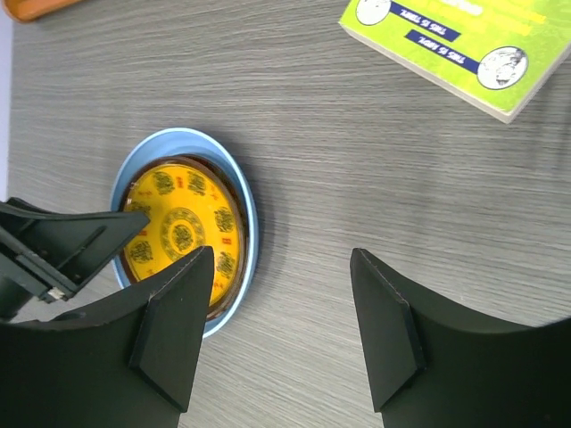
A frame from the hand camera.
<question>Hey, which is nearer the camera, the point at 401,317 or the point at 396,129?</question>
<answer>The point at 401,317.</answer>
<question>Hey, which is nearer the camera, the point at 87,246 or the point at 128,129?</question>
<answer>The point at 87,246.</answer>
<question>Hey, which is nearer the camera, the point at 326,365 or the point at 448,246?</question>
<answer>The point at 448,246.</answer>
